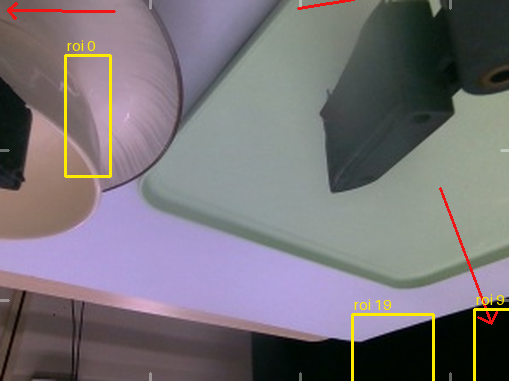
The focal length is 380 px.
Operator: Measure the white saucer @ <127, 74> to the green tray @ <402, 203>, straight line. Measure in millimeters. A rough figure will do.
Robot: It comes to 248mm.
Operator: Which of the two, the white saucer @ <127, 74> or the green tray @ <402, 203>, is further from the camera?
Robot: The green tray is further away.
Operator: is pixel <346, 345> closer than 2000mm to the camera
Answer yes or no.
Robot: Yes.
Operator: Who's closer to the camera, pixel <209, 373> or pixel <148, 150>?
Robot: Pretty sure it's pixel <148, 150>.
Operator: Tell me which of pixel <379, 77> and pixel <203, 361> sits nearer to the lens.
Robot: Pixel <379, 77> is in front.
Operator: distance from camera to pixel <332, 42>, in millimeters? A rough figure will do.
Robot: It's 201mm away.
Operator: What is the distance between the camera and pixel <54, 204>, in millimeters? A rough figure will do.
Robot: It's 196mm away.
